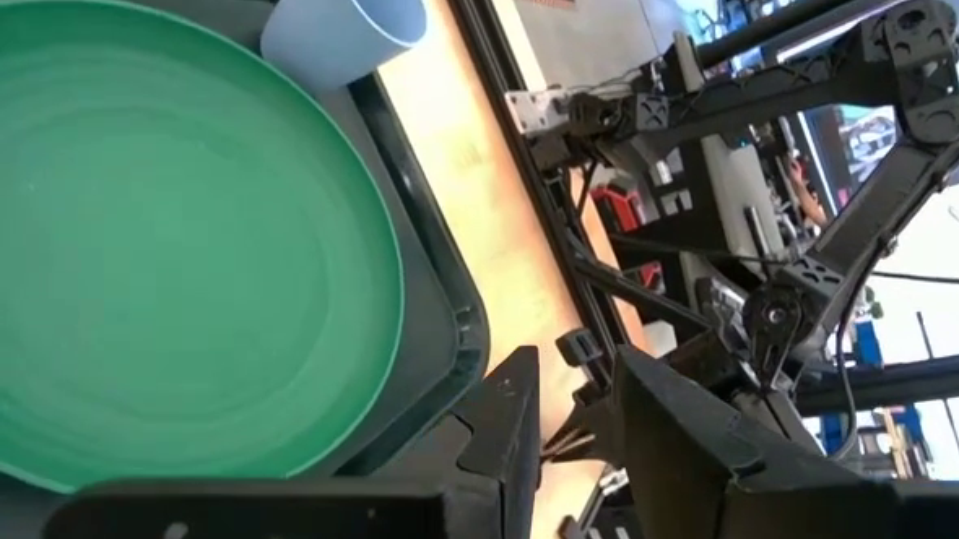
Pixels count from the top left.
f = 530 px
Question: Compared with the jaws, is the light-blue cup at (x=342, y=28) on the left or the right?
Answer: left

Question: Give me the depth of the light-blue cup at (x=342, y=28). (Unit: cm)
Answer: about 32.0 centimetres

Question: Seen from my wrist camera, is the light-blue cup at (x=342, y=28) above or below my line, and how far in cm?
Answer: up 9.4 centimetres

